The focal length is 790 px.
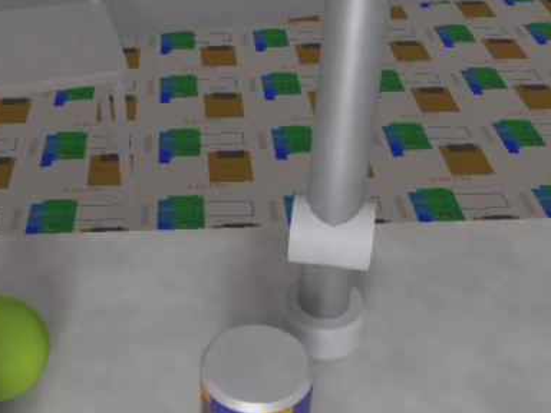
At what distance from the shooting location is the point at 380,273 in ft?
2.442

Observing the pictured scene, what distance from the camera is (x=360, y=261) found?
0.595m

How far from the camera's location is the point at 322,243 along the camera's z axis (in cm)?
59.0

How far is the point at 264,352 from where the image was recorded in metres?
0.515

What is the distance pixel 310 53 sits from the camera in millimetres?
2892

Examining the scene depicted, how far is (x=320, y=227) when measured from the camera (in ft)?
1.929

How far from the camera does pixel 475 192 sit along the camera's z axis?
2.256 m

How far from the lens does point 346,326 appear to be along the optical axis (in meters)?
0.640

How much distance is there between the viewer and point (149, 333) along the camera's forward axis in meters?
0.669
